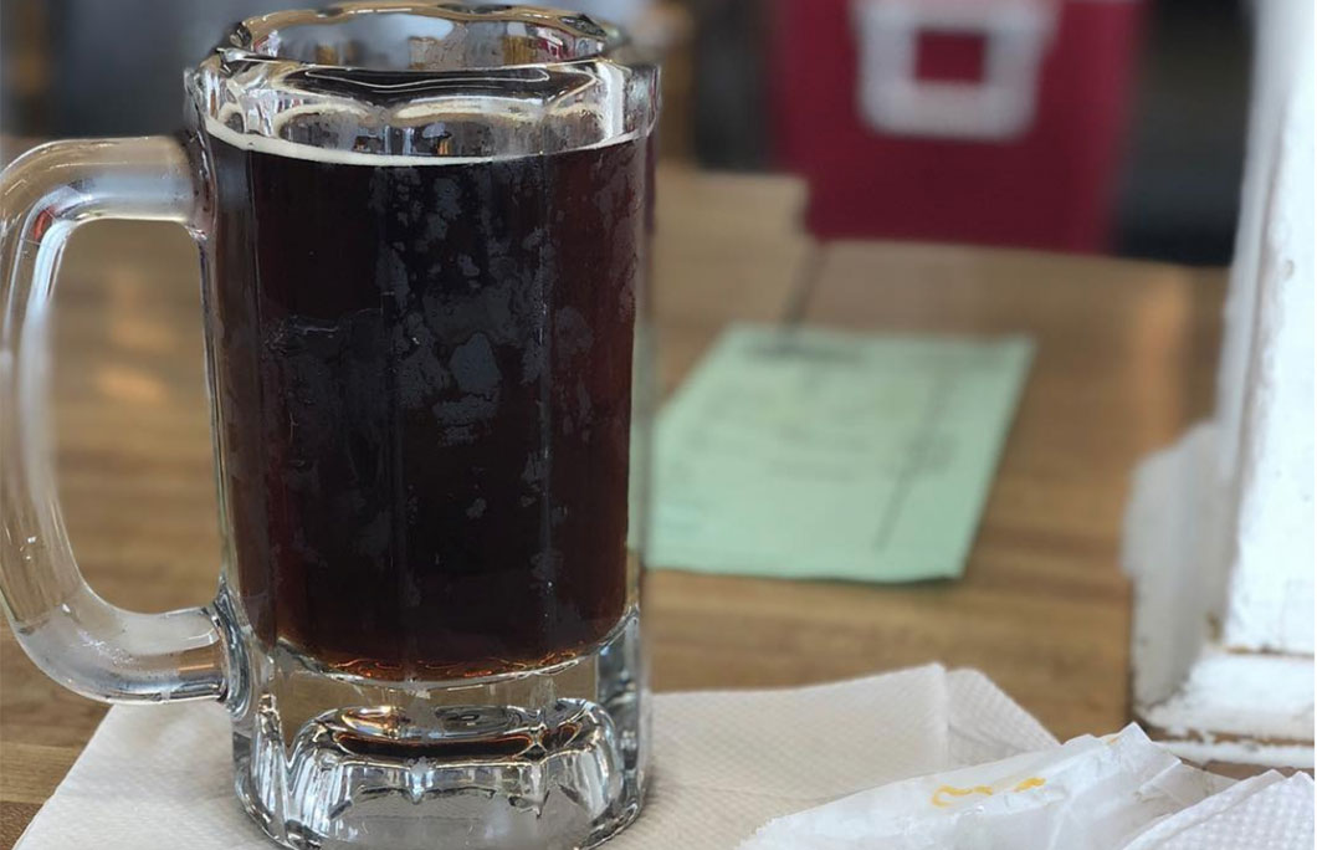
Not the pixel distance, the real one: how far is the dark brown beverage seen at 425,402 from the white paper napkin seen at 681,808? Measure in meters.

It comes to 0.105 meters.

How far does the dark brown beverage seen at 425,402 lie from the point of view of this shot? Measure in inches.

Maybe 18.3 inches.

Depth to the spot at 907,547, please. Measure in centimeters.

65.7 centimeters or so.

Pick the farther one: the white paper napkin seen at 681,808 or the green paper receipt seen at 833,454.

My answer is the green paper receipt.

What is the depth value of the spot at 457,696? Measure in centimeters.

It's 48.4 centimeters away.

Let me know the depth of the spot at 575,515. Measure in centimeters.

Somewhere near 48.9 centimeters.

